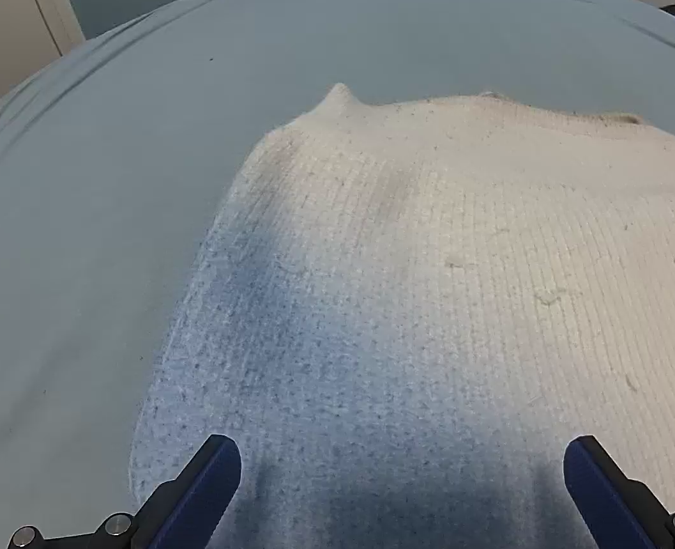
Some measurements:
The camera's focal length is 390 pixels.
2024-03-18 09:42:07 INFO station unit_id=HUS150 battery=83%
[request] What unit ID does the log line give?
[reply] HUS150
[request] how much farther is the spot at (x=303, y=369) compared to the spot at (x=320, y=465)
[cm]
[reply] 2
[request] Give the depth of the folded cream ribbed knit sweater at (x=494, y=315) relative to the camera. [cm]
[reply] 15
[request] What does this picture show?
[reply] A pale ribbed knit item lies on a blue-grey cloth surface, with the two dark fingers of a gripper reaching in from the bottom corners.
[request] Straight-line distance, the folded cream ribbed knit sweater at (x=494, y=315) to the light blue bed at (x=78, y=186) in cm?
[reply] 38
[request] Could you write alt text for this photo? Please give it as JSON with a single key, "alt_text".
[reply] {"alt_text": "A cream ribbed knit garment with a bluish cast on its lower left, lying on a light blue fabric surface between two dark gripper fingers."}
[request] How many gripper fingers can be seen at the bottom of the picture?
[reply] Two gripper fingers
